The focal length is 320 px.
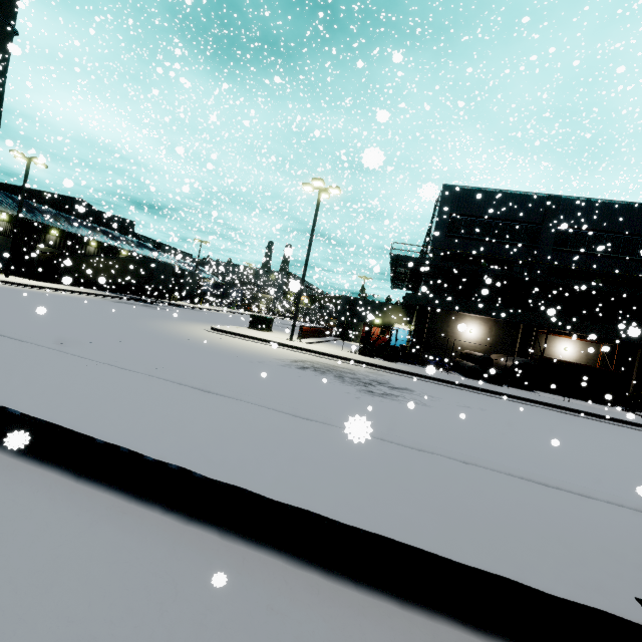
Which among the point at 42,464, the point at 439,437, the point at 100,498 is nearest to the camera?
the point at 100,498

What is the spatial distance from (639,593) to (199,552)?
12.4 feet

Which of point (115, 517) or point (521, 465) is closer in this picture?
point (115, 517)

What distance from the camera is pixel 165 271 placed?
3394 cm

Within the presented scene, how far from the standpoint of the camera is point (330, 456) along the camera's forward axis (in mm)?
4191

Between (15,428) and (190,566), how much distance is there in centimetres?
279

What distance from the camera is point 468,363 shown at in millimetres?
21672

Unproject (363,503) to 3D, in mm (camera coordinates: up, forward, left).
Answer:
(-1828, 3223, -428)

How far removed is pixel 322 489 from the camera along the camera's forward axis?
3.35 metres

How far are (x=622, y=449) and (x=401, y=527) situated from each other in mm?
10511

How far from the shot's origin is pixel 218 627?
86.7 inches

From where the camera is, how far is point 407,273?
99.8 ft

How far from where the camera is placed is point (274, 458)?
3822 mm

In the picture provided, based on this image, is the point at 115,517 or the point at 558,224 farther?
the point at 558,224

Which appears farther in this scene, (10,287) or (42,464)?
(10,287)

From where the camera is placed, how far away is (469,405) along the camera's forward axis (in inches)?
456

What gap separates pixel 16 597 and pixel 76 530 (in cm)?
66

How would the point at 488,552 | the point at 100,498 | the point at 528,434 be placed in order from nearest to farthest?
the point at 488,552 < the point at 100,498 < the point at 528,434

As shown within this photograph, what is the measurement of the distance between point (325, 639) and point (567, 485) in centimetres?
446

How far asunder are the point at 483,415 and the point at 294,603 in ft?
31.1

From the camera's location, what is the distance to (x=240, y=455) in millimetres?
3717

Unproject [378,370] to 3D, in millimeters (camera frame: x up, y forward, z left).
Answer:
(-2523, 16312, -2931)

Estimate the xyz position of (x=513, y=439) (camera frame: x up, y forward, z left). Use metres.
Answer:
(-2.97, 8.02, -4.80)
